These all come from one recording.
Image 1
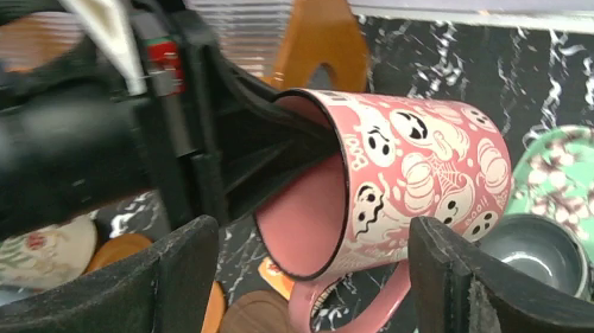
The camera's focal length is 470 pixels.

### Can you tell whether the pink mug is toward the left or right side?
right

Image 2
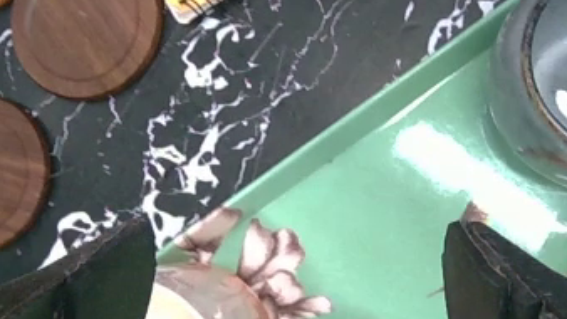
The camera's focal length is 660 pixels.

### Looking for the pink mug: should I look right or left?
left

